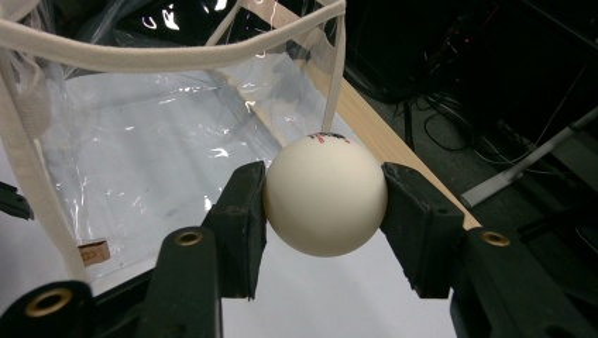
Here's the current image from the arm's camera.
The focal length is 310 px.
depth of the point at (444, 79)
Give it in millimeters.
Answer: It's 1777 mm away.
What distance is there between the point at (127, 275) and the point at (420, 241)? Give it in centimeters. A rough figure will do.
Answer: About 27 cm apart.
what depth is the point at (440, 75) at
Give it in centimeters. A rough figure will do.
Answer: 173 cm or so.
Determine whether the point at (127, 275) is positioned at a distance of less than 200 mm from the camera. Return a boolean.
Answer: false
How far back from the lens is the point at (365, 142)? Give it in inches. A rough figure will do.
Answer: Looks like 19 in.
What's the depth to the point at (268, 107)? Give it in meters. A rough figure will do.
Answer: Around 0.43 m.
